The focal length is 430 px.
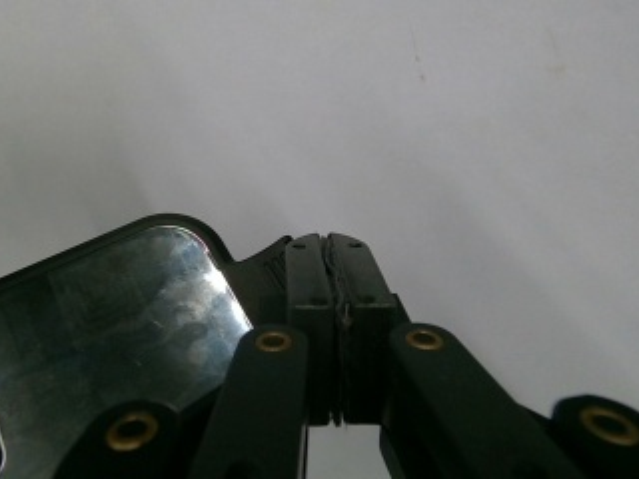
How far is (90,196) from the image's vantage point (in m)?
0.23

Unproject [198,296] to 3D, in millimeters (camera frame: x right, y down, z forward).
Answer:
(-29, 14, 102)

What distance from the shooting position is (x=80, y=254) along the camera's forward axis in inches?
4.72

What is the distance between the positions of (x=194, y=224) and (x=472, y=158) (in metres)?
0.16

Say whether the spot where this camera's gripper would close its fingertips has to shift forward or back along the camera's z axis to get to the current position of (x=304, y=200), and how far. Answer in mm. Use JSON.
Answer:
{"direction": "forward", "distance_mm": 106}

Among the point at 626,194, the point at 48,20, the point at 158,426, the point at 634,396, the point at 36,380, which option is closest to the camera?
the point at 158,426

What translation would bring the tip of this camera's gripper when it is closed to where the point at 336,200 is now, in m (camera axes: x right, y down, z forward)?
(0.008, -0.028, 0.105)

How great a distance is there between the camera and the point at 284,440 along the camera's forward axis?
0.168 ft

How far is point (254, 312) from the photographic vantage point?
3.80 inches

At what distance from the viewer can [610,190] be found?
0.21 m

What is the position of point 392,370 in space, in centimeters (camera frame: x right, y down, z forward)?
(1.2, 2.1, 7.1)

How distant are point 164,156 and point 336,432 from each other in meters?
0.16

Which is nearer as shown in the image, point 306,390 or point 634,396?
point 306,390

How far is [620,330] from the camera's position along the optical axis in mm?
191

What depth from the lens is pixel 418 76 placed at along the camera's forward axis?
9.51 inches

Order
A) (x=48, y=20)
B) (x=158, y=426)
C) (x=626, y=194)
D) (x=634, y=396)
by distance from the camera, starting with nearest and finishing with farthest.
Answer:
(x=158, y=426) < (x=634, y=396) < (x=626, y=194) < (x=48, y=20)

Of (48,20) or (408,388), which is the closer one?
(408,388)

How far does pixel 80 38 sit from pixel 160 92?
0.07m

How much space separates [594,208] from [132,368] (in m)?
0.21

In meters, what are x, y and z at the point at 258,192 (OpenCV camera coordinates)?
(-0.032, -0.024, 0.221)

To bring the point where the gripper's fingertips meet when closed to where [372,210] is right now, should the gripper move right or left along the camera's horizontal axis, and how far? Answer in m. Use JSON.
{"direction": "right", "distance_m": 0.025}

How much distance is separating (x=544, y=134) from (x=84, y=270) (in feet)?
0.71

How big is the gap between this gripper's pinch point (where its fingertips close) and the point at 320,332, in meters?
0.03

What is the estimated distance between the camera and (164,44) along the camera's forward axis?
0.26 meters

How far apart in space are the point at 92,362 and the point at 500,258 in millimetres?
172

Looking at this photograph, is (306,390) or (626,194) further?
(626,194)

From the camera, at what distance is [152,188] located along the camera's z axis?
225 mm
